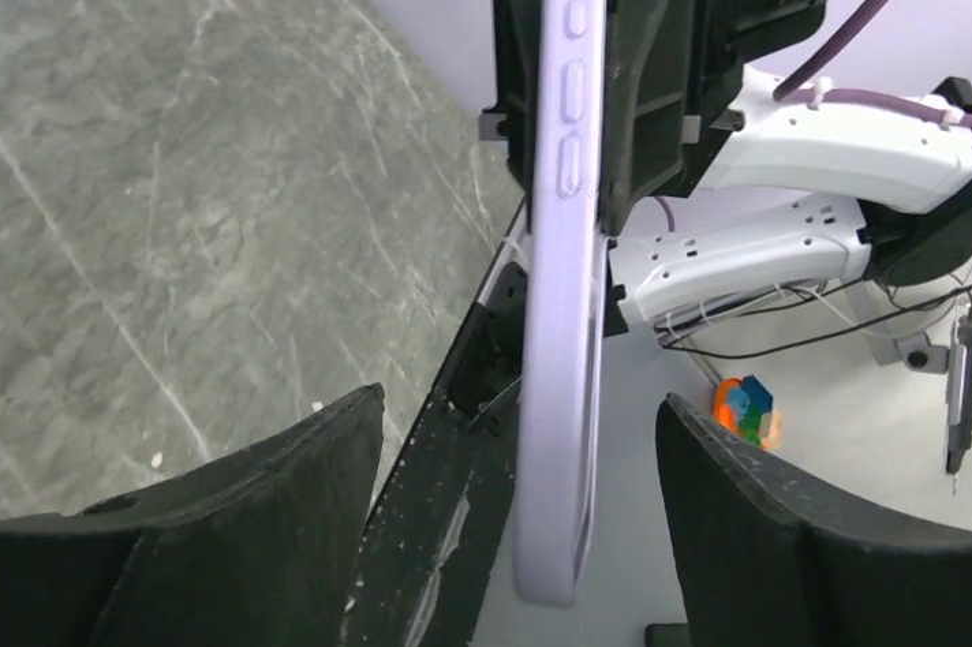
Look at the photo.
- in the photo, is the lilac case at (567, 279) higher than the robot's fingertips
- Yes.
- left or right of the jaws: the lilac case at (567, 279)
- Right, that's it.
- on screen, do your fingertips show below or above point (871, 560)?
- The fingertips appear above point (871, 560) in the frame.
